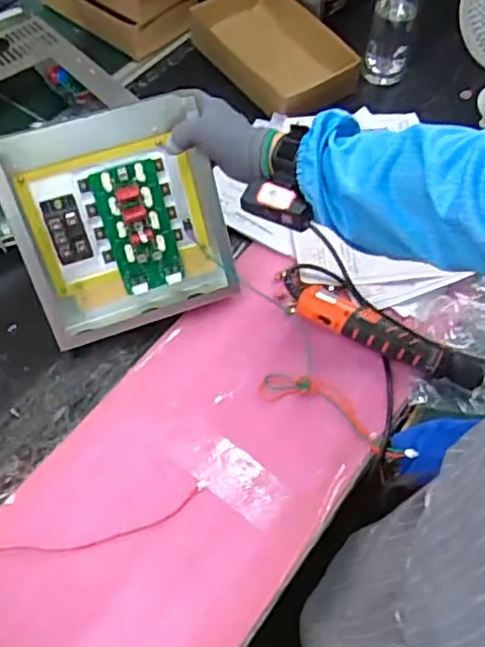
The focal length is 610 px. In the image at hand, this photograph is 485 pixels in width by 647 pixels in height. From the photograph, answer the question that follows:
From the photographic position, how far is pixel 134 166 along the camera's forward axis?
705mm

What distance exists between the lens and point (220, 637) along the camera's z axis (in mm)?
599

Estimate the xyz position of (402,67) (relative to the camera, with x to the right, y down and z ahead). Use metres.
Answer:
(0.260, -0.416, 0.988)

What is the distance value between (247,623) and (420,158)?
463mm

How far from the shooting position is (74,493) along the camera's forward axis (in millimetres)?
658

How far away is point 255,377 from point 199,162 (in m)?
0.25

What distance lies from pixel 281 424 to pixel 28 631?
324mm

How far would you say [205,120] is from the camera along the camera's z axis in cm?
64.5

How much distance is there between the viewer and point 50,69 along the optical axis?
0.92 metres

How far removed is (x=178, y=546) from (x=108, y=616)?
91 millimetres

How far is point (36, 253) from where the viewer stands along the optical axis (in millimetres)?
720

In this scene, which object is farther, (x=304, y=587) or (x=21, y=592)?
(x=304, y=587)

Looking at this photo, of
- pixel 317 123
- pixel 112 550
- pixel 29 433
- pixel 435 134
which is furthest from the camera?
pixel 29 433

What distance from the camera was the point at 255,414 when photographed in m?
0.70

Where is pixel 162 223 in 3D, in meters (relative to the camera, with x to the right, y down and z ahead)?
(-0.097, -0.120, 0.743)

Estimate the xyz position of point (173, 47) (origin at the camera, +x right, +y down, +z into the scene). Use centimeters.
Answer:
(-11.6, -46.5, 103.0)

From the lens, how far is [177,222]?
0.75m

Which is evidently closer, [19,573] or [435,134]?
[435,134]

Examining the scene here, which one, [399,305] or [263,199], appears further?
[399,305]

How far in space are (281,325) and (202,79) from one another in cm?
50.0

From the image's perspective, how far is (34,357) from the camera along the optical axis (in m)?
0.74

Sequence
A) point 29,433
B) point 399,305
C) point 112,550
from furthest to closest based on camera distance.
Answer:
point 399,305 → point 29,433 → point 112,550

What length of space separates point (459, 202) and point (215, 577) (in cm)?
43.2
